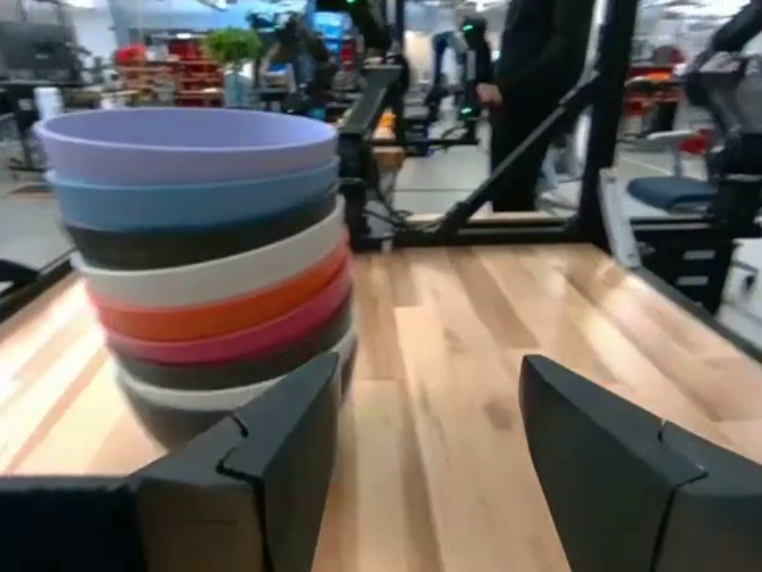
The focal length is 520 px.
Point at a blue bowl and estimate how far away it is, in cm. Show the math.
Location: (100, 207)
Edges: (59, 203), (327, 191)
Size in the image = sqrt((327 - 59)^2 + (203 - 191)^2) = 268 px
Actual size ≈ 12.3 cm
Distance = focal length * actual size / size in the image = 520 * 12.3 / 268 = 23.9 cm
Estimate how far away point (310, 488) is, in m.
0.083
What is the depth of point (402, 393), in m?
0.420
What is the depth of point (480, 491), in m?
0.320
